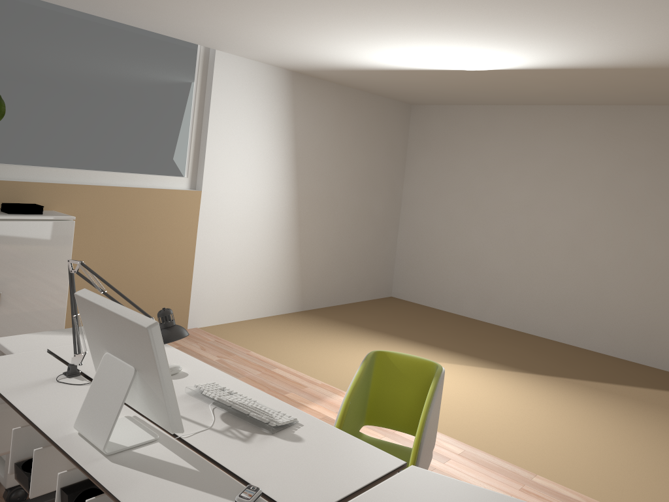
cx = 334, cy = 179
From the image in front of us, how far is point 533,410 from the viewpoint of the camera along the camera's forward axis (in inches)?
169

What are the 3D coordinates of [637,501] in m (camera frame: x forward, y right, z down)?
(3.12, 1.65, 1.75)

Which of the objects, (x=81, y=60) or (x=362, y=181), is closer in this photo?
(x=81, y=60)

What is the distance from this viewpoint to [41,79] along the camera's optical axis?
433cm

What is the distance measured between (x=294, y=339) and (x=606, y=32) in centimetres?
370

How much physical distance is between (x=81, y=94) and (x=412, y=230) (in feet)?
15.1

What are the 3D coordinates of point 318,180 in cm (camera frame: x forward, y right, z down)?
(656, -18, 0)

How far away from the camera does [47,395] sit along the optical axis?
2086 mm

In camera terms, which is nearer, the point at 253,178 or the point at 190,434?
the point at 190,434

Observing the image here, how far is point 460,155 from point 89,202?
14.8ft

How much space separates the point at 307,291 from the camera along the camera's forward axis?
6.59 meters

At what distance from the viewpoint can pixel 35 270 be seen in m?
3.95

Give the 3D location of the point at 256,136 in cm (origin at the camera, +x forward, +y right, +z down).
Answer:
(581, -79, -43)

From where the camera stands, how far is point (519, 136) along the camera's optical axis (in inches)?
268

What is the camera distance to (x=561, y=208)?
644 cm

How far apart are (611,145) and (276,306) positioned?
3.98 meters

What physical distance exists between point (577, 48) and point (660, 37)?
550 mm

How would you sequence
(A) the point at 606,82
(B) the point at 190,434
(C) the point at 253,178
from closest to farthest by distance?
(B) the point at 190,434 → (A) the point at 606,82 → (C) the point at 253,178

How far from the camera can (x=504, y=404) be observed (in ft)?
14.2

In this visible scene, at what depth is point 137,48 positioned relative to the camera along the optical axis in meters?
4.89

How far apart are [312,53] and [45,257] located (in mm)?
2688

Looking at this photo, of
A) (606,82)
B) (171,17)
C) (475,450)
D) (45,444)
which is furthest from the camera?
(606,82)

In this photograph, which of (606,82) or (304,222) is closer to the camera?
(606,82)
